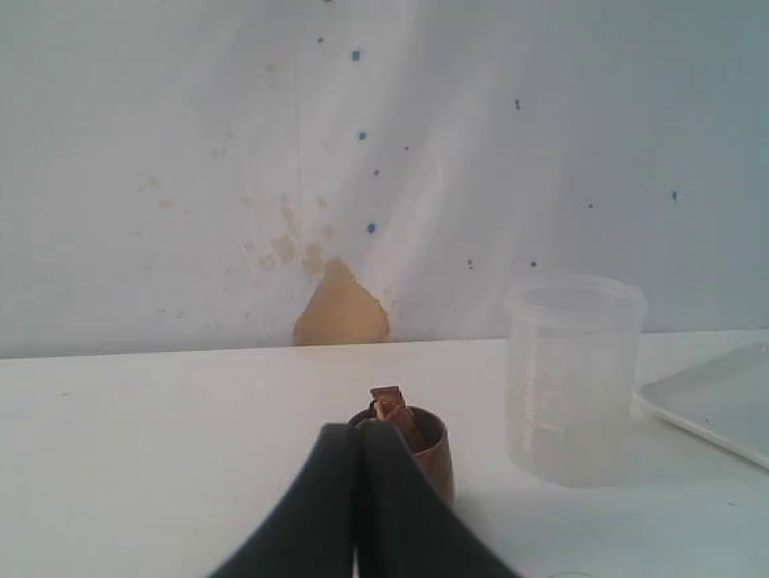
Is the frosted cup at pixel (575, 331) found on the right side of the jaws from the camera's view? yep
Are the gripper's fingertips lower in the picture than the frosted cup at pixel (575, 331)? yep
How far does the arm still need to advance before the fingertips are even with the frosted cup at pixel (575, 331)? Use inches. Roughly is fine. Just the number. 12
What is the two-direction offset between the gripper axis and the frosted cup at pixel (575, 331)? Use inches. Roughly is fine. 6 to the right / 4 down
